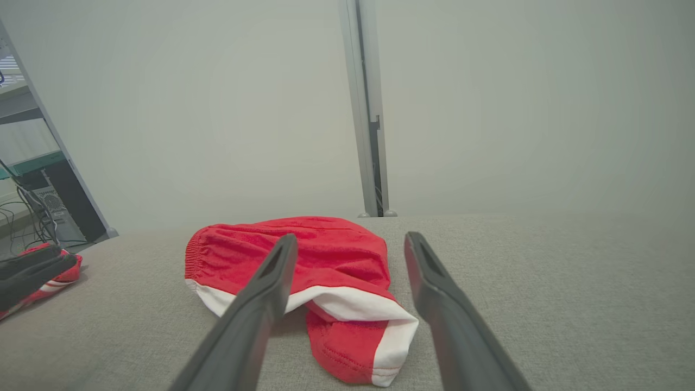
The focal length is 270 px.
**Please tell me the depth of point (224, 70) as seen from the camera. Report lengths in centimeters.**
65.1 cm.

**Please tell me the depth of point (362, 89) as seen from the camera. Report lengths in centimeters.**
62.9 cm.

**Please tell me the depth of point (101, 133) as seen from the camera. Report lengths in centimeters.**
77.8 cm.

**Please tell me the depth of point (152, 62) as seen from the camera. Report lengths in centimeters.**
66.6 cm.

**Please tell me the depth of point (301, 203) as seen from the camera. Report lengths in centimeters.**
77.6 cm.

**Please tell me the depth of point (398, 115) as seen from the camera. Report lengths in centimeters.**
63.9 cm.

